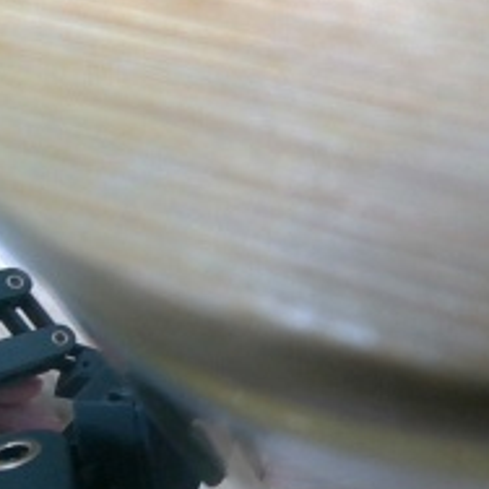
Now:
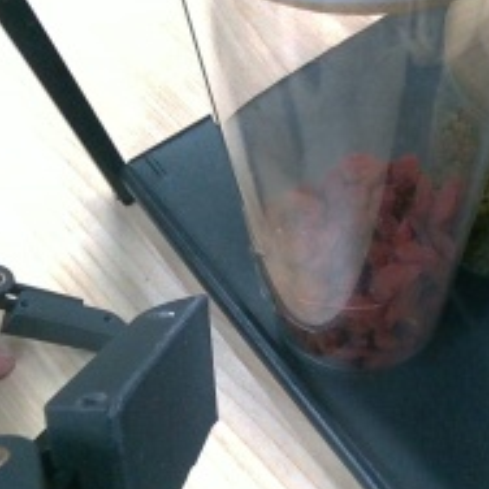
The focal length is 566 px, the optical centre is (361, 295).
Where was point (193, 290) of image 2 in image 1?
hidden
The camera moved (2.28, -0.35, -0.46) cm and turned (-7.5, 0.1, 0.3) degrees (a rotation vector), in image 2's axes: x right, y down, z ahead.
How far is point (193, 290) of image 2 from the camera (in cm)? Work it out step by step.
Match in image 1: hidden, so can't triangulate
Depth by eye ≈ 23.0 cm
